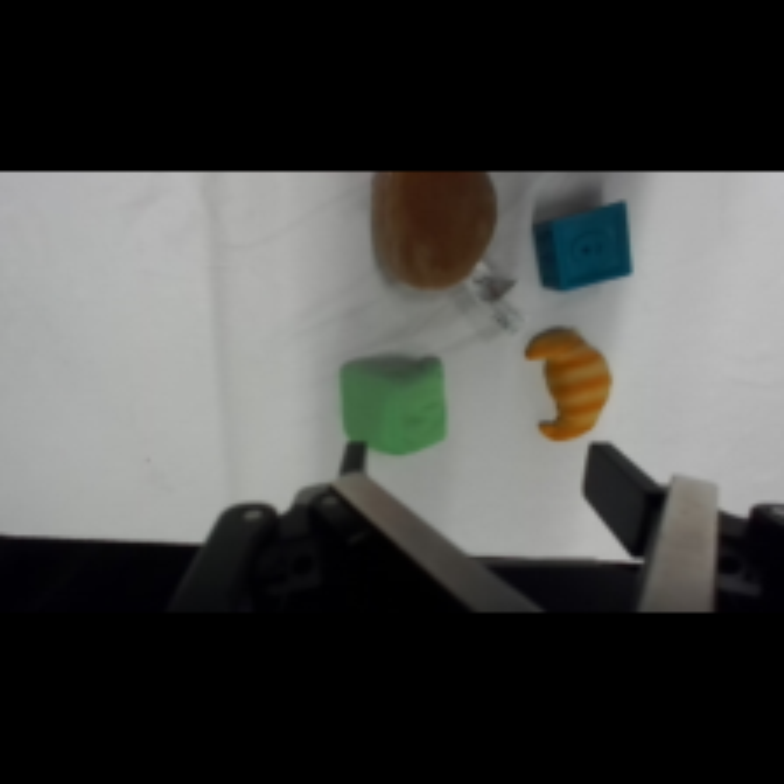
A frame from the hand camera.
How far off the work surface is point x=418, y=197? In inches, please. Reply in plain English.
It's 3.3 in up.
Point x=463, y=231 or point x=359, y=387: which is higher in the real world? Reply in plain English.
It's point x=463, y=231.
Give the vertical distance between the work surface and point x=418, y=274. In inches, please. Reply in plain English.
It's 2.9 in up.
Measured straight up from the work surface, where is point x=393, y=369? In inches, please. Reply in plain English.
It's 0.7 in up.
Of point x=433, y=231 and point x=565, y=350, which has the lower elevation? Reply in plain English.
Point x=565, y=350 is lower.
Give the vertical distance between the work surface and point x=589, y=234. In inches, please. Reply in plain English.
It's 2.0 in up.
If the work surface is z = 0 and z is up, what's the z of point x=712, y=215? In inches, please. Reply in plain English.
Its height is 0.0 in.
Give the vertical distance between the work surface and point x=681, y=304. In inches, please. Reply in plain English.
It's 0.0 in up.
